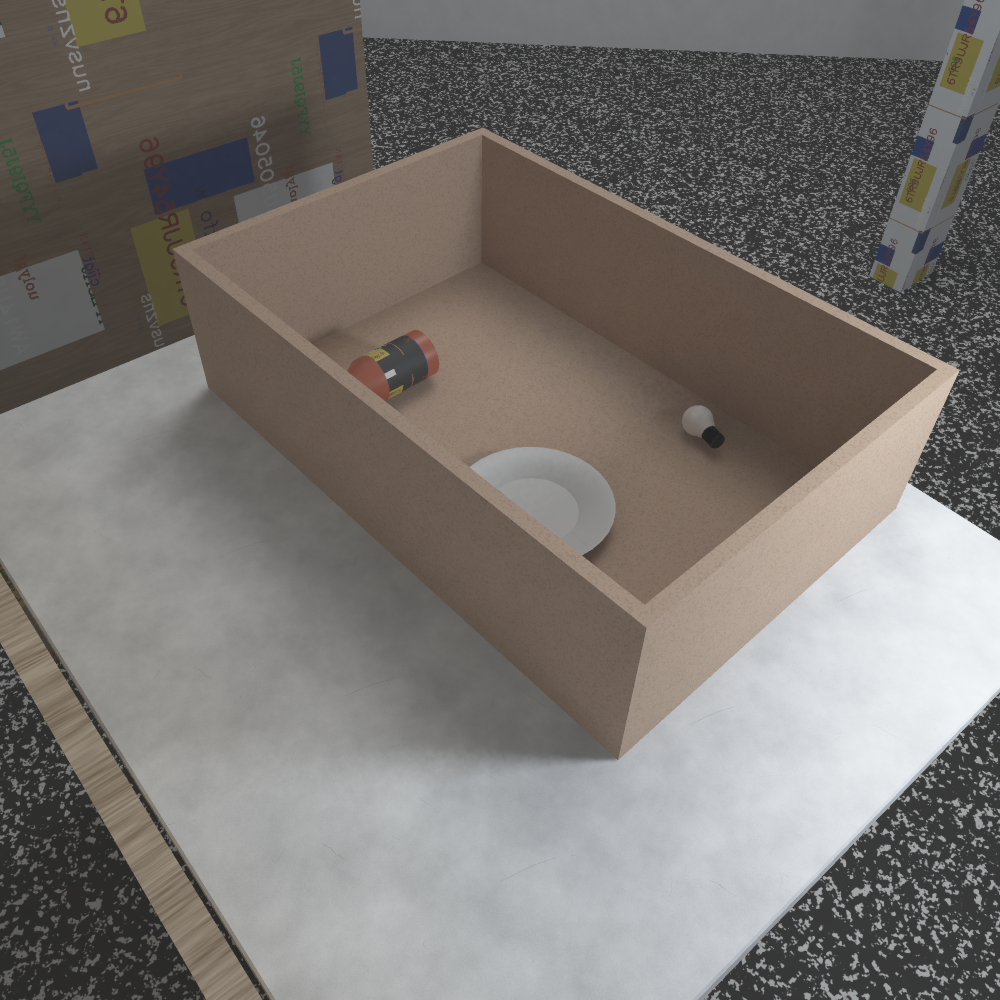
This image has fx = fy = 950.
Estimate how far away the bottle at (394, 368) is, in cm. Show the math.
Real span ≈ 5.1 cm
Edge pixels: (383, 345), (405, 389)
Apparent span = √((405 - 383)² + (389 - 345)²) = 49 px
Depth = focal length × real span / apparent span = 950 × 5.1 / 49 = 98.9 cm
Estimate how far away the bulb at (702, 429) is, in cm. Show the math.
Real span ≈ 4.7 cm
Edge pixels: (690, 407), (712, 447)
Apparent span = √((712 - 690)² + (447 - 407)²) = 46 px
Depth = focal length × real span / apparent span = 950 × 4.7 / 46 = 97.1 cm
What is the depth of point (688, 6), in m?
3.488
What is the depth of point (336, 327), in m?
1.097
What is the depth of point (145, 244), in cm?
131.4
